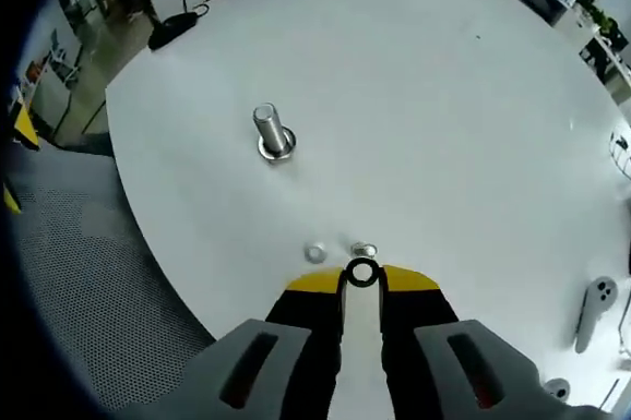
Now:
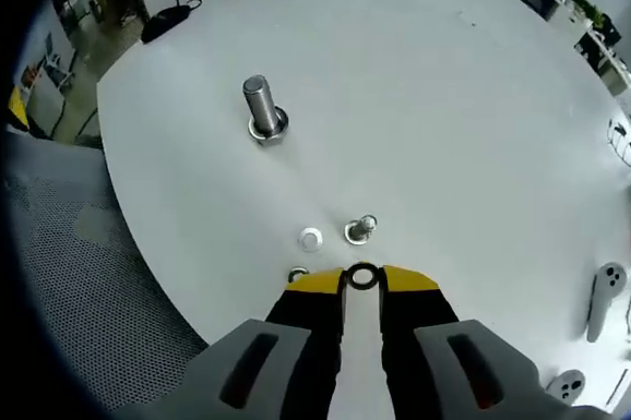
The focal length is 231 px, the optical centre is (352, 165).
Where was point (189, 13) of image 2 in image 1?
[196, 21]
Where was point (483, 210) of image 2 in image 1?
[477, 226]
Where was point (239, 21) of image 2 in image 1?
[246, 32]
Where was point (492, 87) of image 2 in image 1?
[494, 103]
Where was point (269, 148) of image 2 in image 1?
[278, 167]
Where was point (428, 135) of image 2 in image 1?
[428, 155]
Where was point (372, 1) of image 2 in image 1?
[378, 12]
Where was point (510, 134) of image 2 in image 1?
[509, 151]
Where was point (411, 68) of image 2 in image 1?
[414, 85]
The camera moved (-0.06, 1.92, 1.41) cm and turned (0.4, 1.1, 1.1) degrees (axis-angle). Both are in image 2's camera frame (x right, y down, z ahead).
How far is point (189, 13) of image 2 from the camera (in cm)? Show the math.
Match in image 1: (196, 21)
Lens distortion: too large to triangulate
Depth by eye ~ 28.3 cm
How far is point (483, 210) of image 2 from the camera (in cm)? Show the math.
Match in image 1: (477, 226)
Lens distortion: too large to triangulate
Depth by eye ~ 19.9 cm
